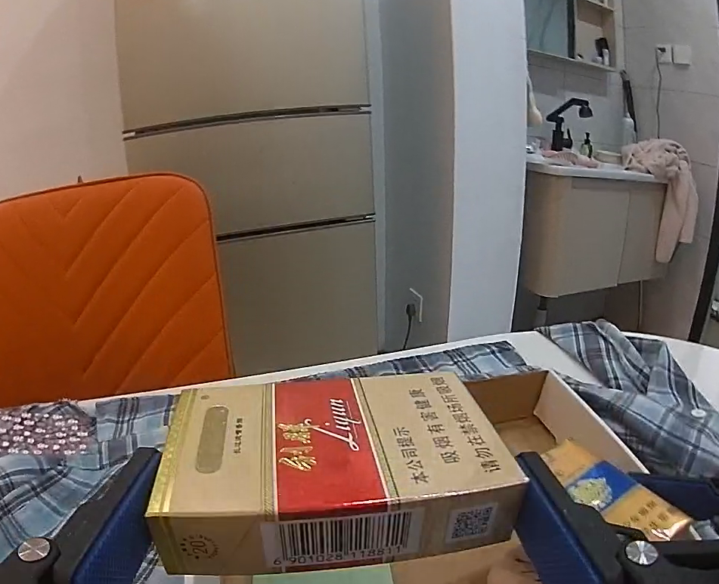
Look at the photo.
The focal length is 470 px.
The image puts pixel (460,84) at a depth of 1070 millimeters.
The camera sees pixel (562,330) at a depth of 459 millimeters.
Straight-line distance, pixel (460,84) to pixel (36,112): 1214 millimeters.
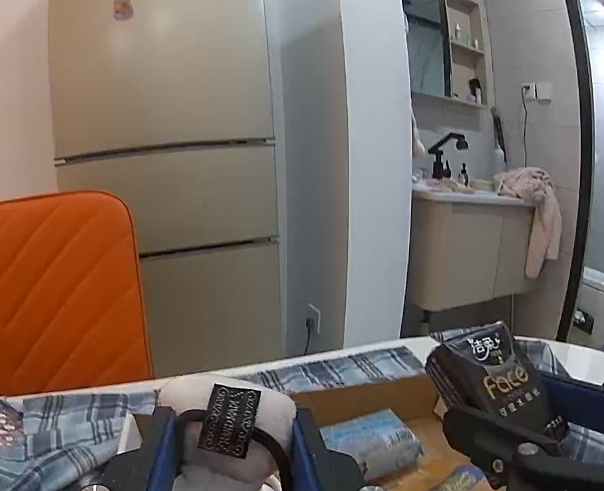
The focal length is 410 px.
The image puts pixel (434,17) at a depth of 1670 millimeters.
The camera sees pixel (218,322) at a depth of 992 millimeters.
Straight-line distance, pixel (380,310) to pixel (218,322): 565 millimeters.
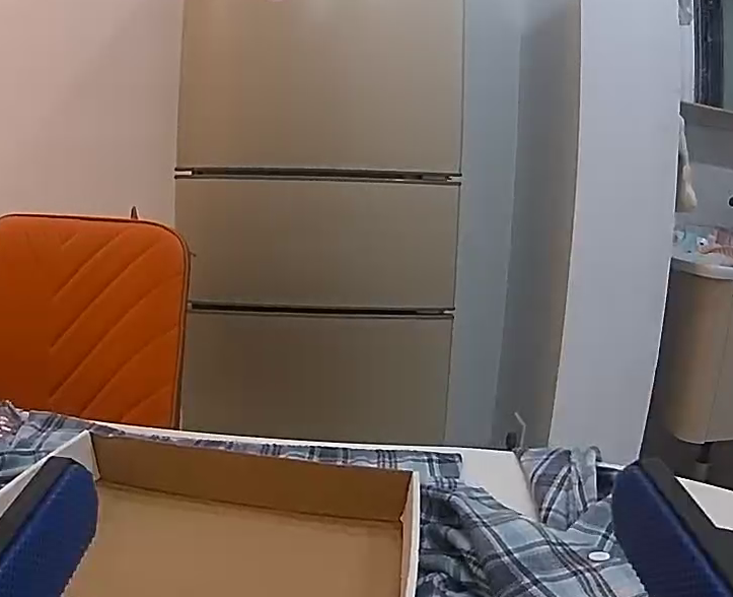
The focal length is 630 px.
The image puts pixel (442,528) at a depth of 367 millimeters.
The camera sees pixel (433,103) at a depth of 1067 millimeters.
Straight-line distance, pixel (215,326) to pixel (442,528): 831 millimeters.
